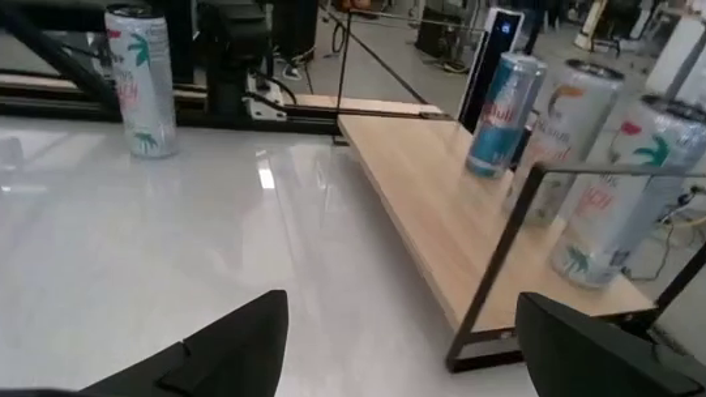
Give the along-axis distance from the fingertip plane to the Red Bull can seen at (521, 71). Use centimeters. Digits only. 39.0
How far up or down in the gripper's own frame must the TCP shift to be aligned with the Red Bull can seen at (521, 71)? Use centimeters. 6.4 up
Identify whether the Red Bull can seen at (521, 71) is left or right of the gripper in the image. right
